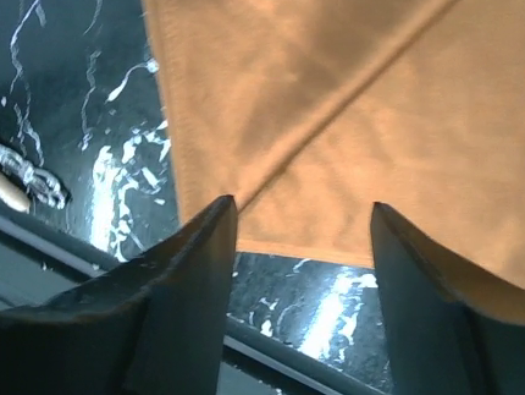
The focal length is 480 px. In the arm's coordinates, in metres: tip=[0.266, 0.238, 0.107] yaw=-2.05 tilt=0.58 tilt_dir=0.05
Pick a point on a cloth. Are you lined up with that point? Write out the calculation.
Cloth: at (443, 36)
Where the gripper would land: (361, 123)
Offset right in the picture ≈ 0.035 m
Offset up in the picture ≈ 0.043 m
Picture right, in the arm's axes = (cos(yaw), sin(yaw)) = (cos(-2.05), sin(-2.05)) = (-0.461, -0.887)
Picture up, in the arm's axes = (-sin(yaw), cos(yaw)) = (0.887, -0.461)
Move = offset right × picture right + offset up × picture up = 0.035 × (-0.461, -0.887) + 0.043 × (0.887, -0.461) = (0.022, -0.051) m
Target = tip + move = (0.266, 0.238) + (0.022, -0.051) = (0.288, 0.187) m
Length of the move = √(0.022² + (-0.051)²) = 0.056 m
Lined up (within 0.02 m)? 0.056 ≥ 0.02, so no
